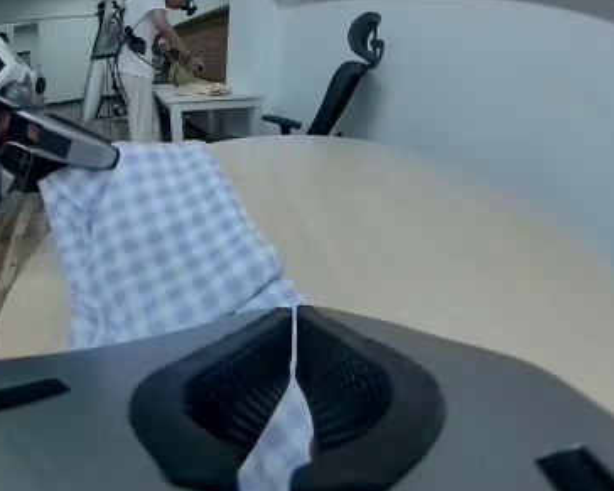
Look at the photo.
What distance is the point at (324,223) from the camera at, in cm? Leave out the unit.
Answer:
36.2
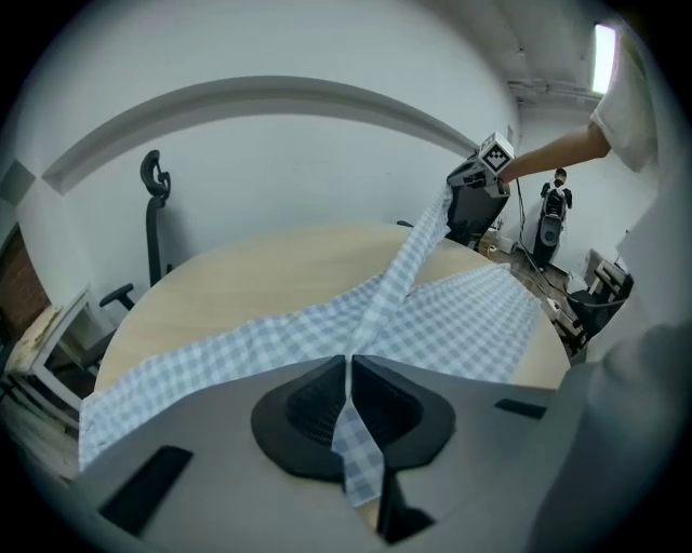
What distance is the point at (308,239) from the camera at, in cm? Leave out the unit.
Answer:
52.9
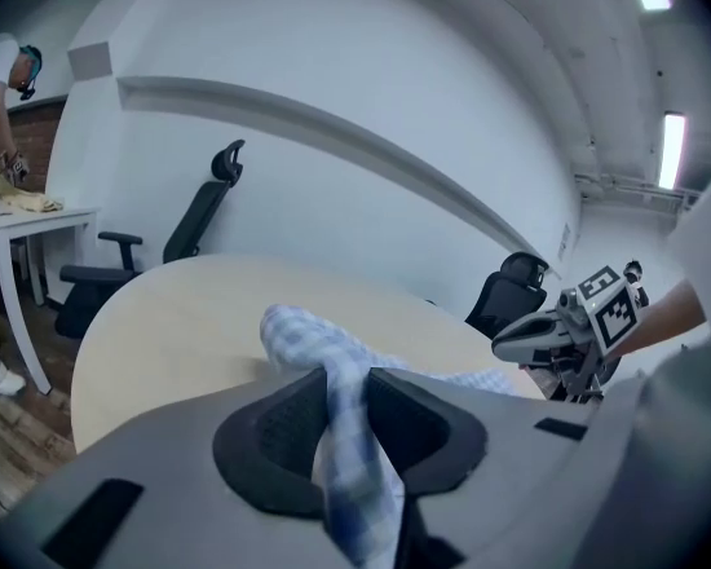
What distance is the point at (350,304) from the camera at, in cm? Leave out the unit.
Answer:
53.2
